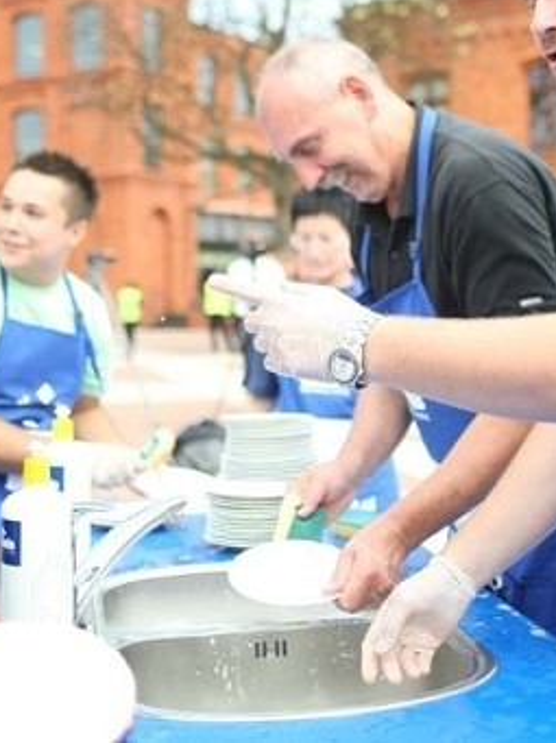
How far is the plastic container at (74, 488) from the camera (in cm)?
212.7
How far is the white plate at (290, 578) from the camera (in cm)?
162.2
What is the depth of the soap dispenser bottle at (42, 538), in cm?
139.5
